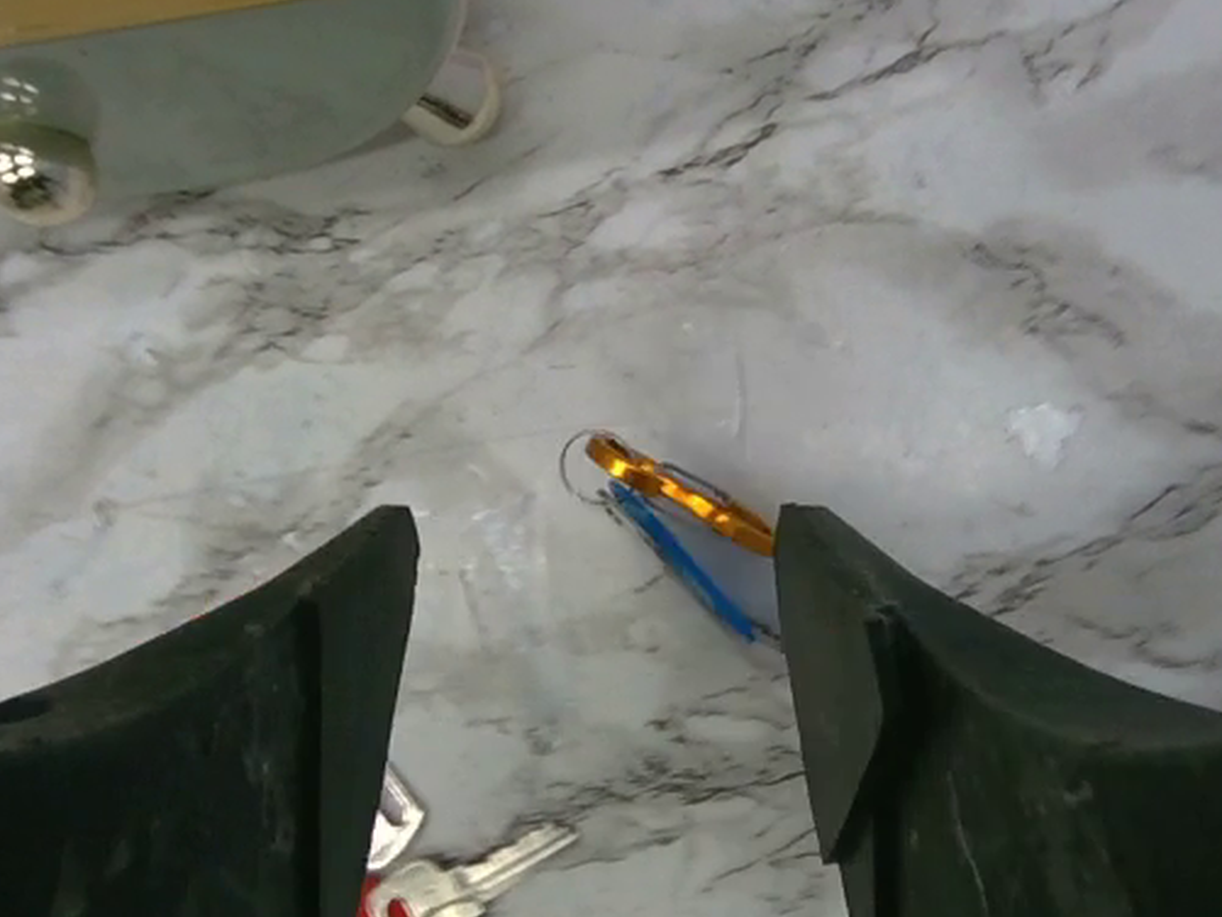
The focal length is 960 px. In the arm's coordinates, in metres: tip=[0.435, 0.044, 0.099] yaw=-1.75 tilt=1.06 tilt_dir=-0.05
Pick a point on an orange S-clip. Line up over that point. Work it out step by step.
Orange S-clip: at (647, 474)
Going straight down, the gripper lands at: (683, 535)
Gap right in the picture ≈ -0.008 m
Gap up in the picture ≈ 0.014 m
Picture right, in the arm's axes = (cos(yaw), sin(yaw)) = (cos(-1.75), sin(-1.75)) = (-0.178, -0.984)
Picture up, in the arm's axes = (-sin(yaw), cos(yaw)) = (0.984, -0.178)
Move = gap right · picture right + gap up · picture up = -0.008 · (-0.178, -0.984) + 0.014 · (0.984, -0.178) = (0.015, 0.005) m
Target = tip + move = (0.435, 0.044) + (0.015, 0.005) = (0.450, 0.049) m
Length of the move = √(0.015² + 0.005²) = 0.016 m
Lined up before moving (within 0.02 m)? 0.016 < 0.02, so yes
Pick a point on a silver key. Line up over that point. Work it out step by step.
Silver key: at (447, 901)
Going straight down, the gripper lands at: (683, 535)
Gap right in the picture ≈ -0.059 m
Gap up in the picture ≈ -0.086 m
Picture right, in the arm's axes = (cos(yaw), sin(yaw)) = (cos(-1.75), sin(-1.75)) = (-0.178, -0.984)
Picture up, in the arm's axes = (-sin(yaw), cos(yaw)) = (0.984, -0.178)
Move = gap right · picture right + gap up · picture up = -0.059 · (-0.178, -0.984) + (-0.086) · (0.984, -0.178) = (-0.074, 0.073) m
Target = tip + move = (0.435, 0.044) + (-0.074, 0.073) = (0.361, 0.117) m
Length of the move = √((-0.074)² + 0.073²) = 0.104 m
Lined up before moving (within 0.02 m)? 0.104 ≥ 0.02, so no
